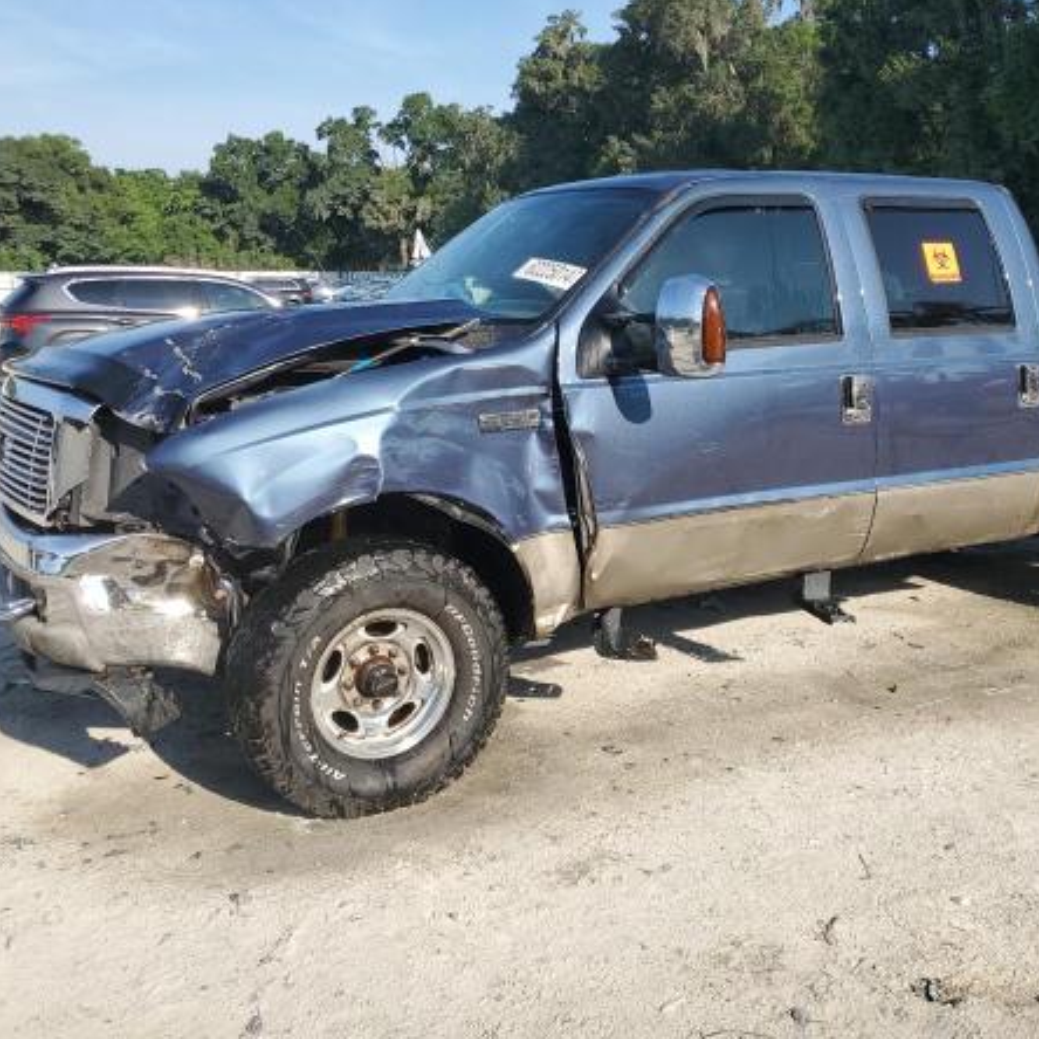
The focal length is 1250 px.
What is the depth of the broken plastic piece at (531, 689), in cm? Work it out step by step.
Opposite edges: (507, 685), (561, 695)
Physical size ≈ 21.1 cm
Size in pixels = √((561 - 507)² + (695 - 685)²) = 55 px
Depth = focal length · physical size / size in pixels = 1250 · 21.1 / 55 = 479.5 cm
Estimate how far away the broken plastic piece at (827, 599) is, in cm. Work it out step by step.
Opposite edges: (808, 572), (834, 624)
Physical size ≈ 23.0 cm
Size in pixels = √((834 - 808)² + (624 - 572)²) = 58 px
Depth = focal length · physical size / size in pixels = 1250 · 23.0 / 58 = 495.7 cm
